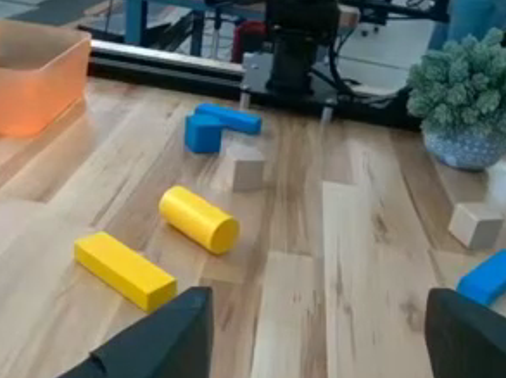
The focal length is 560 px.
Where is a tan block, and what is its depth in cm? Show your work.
Position in the image: (475, 225)
Edge pixels: (453, 215), (496, 236)
Size in the image = sqrt((496 - 453)^2 + (236 - 215)^2) = 48 px
Actual size ≈ 4.1 cm
Depth = focal length * actual size / size in the image = 560 * 4.1 / 48 = 47.8 cm
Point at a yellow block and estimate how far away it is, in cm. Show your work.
Position in the image: (111, 259)
Edge pixels: (112, 286), (136, 252)
Size in the image = sqrt((136 - 112)^2 + (286 - 252)^2) = 42 px
Actual size ≈ 2.7 cm
Depth = focal length * actual size / size in the image = 560 * 2.7 / 42 = 36.0 cm
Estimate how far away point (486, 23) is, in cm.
166.8
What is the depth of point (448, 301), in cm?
9.9
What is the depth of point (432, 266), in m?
0.452
